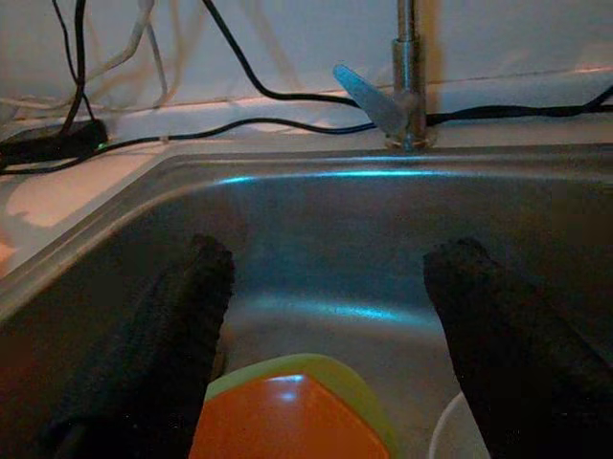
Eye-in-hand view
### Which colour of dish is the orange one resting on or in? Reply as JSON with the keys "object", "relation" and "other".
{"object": "orange dish", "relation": "on", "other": "green dish"}

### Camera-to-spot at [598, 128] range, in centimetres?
30.5 cm

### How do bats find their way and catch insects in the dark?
Many bats make high-pitched calls and listen for the echoes that bounce back.

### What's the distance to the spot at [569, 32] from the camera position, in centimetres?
30.2 cm

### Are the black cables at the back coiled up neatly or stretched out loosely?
The black cables are stretched out loosely.

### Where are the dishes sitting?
in a metal sink

